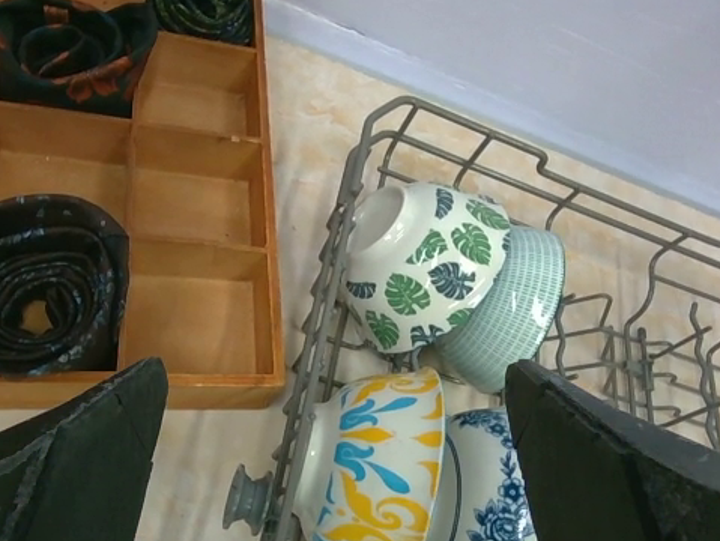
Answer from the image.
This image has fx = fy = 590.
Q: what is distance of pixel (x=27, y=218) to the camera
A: Maybe 11.4 inches.
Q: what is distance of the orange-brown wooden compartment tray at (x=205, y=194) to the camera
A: Maybe 16.2 inches.
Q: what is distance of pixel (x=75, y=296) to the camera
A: Maybe 12.3 inches.
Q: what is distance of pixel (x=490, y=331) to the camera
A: Maybe 13.2 inches.
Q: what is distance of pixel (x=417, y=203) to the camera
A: Maybe 13.3 inches.
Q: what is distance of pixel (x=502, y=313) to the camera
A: Maybe 13.1 inches.
